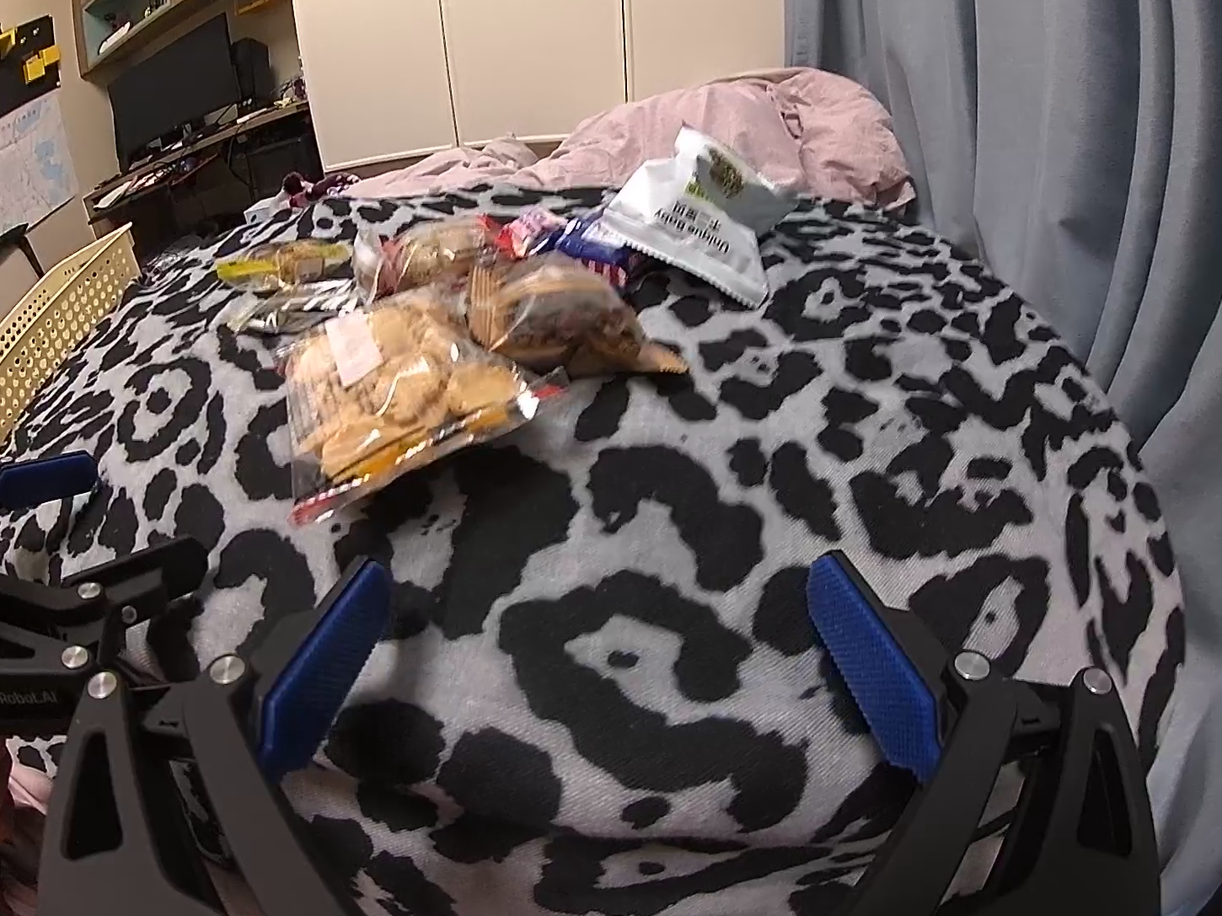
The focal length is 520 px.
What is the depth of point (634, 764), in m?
0.09
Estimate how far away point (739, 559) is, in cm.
13.2
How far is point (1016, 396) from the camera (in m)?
0.17
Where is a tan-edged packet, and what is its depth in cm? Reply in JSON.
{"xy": [542, 311], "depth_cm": 17.0}
